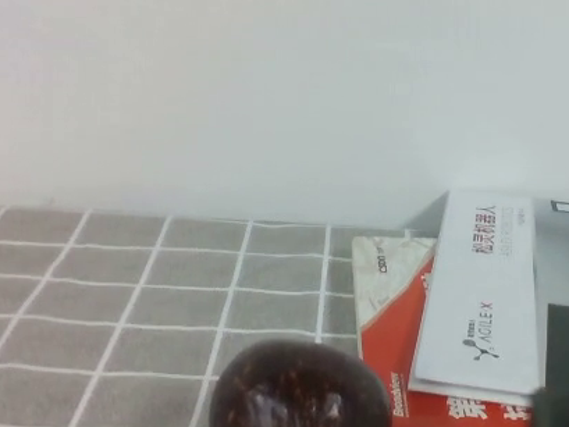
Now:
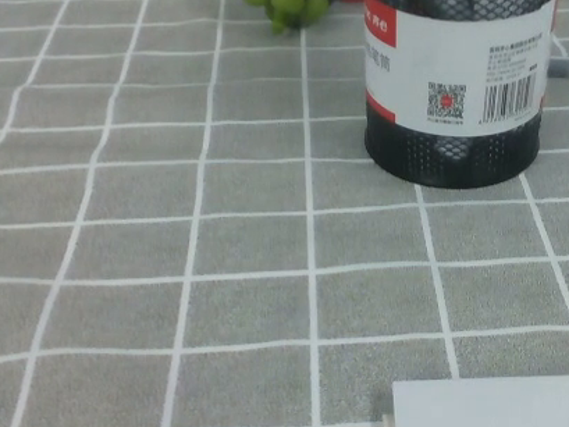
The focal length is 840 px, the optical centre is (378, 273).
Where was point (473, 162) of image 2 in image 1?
out of view
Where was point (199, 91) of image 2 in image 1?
out of view
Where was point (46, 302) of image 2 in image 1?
out of view
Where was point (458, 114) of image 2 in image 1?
out of view
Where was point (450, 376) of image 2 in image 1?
out of view
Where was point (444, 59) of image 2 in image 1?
out of view
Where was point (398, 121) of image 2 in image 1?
out of view
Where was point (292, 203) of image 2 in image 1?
out of view
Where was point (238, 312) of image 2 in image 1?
out of view
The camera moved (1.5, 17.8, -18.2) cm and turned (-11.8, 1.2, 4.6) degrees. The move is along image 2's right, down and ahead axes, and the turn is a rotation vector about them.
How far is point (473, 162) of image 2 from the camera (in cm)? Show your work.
In image 1: out of view, so can't triangulate
Estimated depth ≈ 36.7 cm
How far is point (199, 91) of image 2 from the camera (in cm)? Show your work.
In image 1: out of view, so can't triangulate
Estimated depth ≈ 44.3 cm
